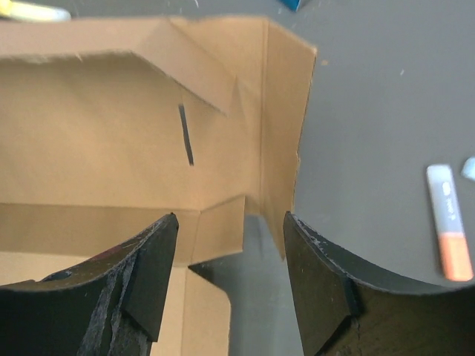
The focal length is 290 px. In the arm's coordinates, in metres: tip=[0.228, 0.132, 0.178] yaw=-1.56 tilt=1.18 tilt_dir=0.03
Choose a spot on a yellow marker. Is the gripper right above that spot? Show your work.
Yellow marker: pixel (28, 12)
Where the gripper would land: (239, 246)
Gap right in the image ≈ -0.269 m
Gap up in the image ≈ 0.290 m
Image right, in the arm's axes = (cos(yaw), sin(yaw)) = (cos(-1.56), sin(-1.56)) = (0.011, -1.000)
Image up, in the arm's axes = (-sin(yaw), cos(yaw)) = (1.000, 0.011)
Move = gap right × image right + gap up × image up = -0.269 × (0.011, -1.000) + 0.290 × (1.000, 0.011) = (0.287, 0.272) m
New position = tip + move = (0.228, 0.132) + (0.287, 0.272) = (0.515, 0.404) m
Length of the move = √(0.287² + 0.272²) = 0.395 m
Lined up (within 0.02 m)? 0.395 ≥ 0.02, so no
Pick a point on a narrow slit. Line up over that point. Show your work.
Narrow slit: pixel (180, 107)
Where the gripper would land: (239, 246)
Gap right in the image ≈ -0.042 m
Gap up in the image ≈ 0.096 m
Image right, in the arm's axes = (cos(yaw), sin(yaw)) = (cos(-1.56), sin(-1.56)) = (0.011, -1.000)
Image up, in the arm's axes = (-sin(yaw), cos(yaw)) = (1.000, 0.011)
Move = gap right × image right + gap up × image up = -0.042 × (0.011, -1.000) + 0.096 × (1.000, 0.011) = (0.096, 0.043) m
New position = tip + move = (0.228, 0.132) + (0.096, 0.043) = (0.324, 0.175) m
Length of the move = √(0.096² + 0.043²) = 0.105 m
Lined up already (within 0.02 m)? 0.105 ≥ 0.02, so no
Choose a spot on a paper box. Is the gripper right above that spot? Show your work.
Paper box: pixel (136, 120)
Where the gripper would land: (239, 246)
Gap right in the image ≈ -0.081 m
Gap up in the image ≈ 0.092 m
Image right, in the arm's axes = (cos(yaw), sin(yaw)) = (cos(-1.56), sin(-1.56)) = (0.011, -1.000)
Image up, in the arm's axes = (-sin(yaw), cos(yaw)) = (1.000, 0.011)
Move = gap right × image right + gap up × image up = -0.081 × (0.011, -1.000) + 0.092 × (1.000, 0.011) = (0.091, 0.082) m
New position = tip + move = (0.228, 0.132) + (0.091, 0.082) = (0.319, 0.214) m
Length of the move = √(0.091² + 0.082²) = 0.122 m
Lined up (within 0.02 m)? 0.122 ≥ 0.02, so no
